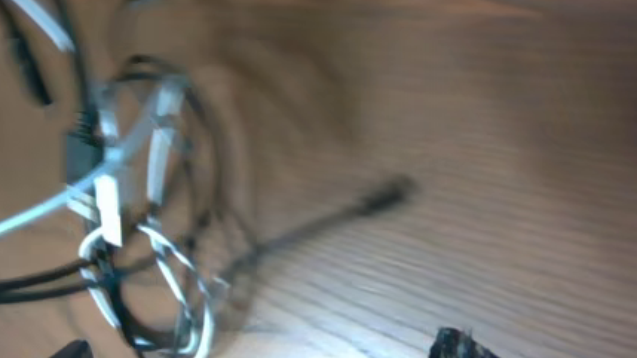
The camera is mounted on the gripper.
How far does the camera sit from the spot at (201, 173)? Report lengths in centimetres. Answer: Approximately 29.3 centimetres
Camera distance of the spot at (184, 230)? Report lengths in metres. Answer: Approximately 0.293 metres
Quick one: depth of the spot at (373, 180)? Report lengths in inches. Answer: Approximately 9.9 inches
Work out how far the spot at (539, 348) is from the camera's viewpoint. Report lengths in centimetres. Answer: Approximately 21.4 centimetres
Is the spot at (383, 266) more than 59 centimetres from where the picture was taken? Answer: No
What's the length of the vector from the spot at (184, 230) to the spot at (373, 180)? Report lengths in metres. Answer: Approximately 0.123 metres
